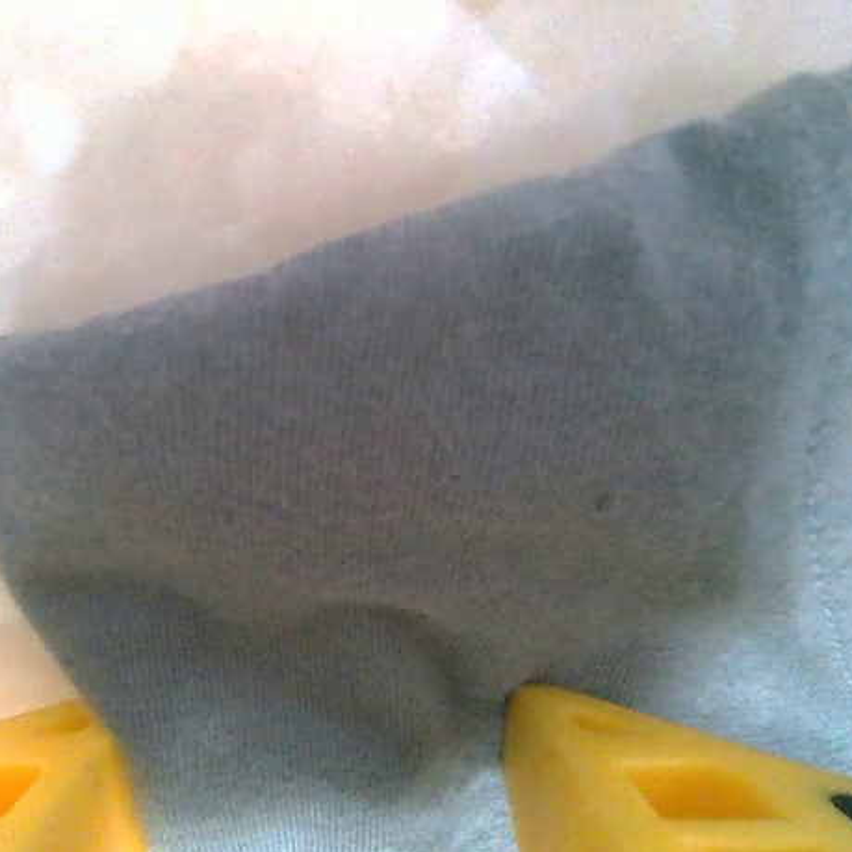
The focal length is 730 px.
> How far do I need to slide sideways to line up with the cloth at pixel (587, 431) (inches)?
Right: 1.1 in.
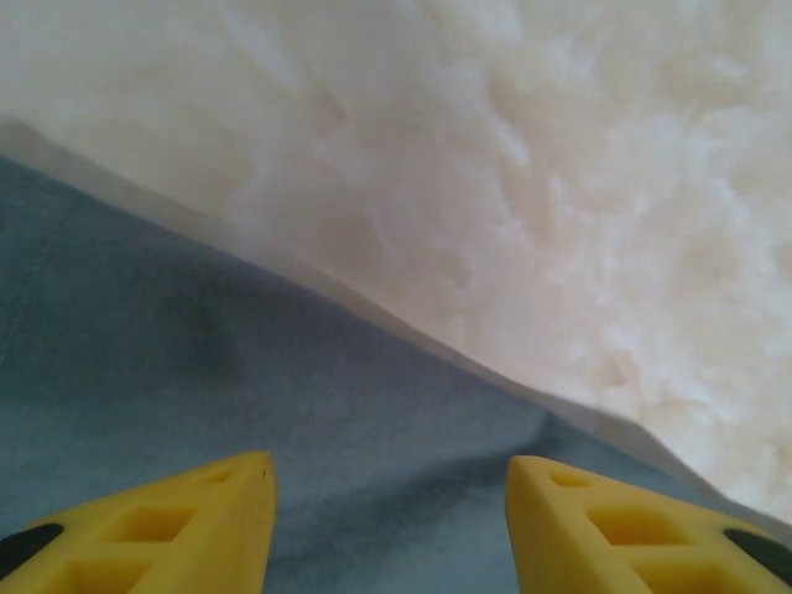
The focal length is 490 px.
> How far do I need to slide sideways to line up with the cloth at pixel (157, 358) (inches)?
Left: 2.2 in.
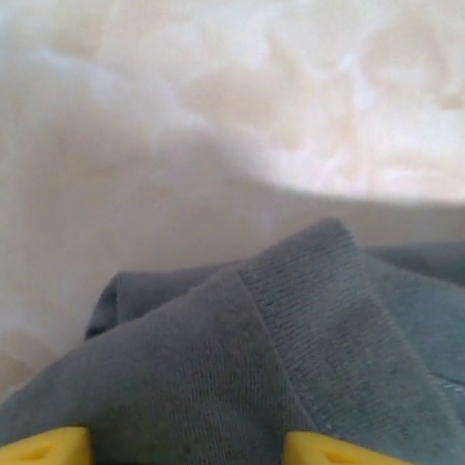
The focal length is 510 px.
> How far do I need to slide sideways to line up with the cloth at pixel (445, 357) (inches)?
Right: 2.3 in.
